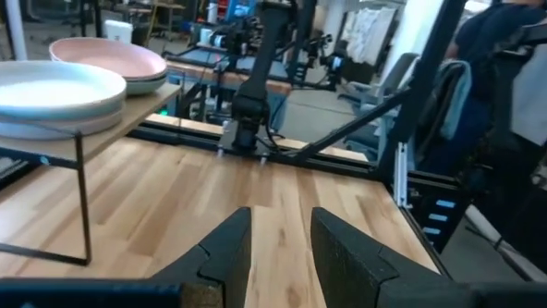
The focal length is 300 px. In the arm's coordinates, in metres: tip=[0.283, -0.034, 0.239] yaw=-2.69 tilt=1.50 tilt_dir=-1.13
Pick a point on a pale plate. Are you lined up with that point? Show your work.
Pale plate: at (41, 91)
Where the gripper would land, going straight down: below the image
Error right in the image ≈ -0.305 m
Error up in the image ≈ 0.320 m
Image right, in the arm's axes = (cos(yaw), sin(yaw)) = (cos(-2.69), sin(-2.69)) = (-0.900, -0.436)
Image up, in the arm's axes = (-sin(yaw), cos(yaw)) = (0.436, -0.900)
Move = error right × image right + error up × image up = -0.305 × (-0.900, -0.436) + 0.320 × (0.436, -0.900) = (0.414, -0.155) m
Target = tip + move = (0.283, -0.034) + (0.414, -0.155) = (0.697, -0.189) m
Distance to move = √(0.414² + (-0.155)²) = 0.442 m
Lined up (within 0.02 m)? 0.442 ≥ 0.02, so no
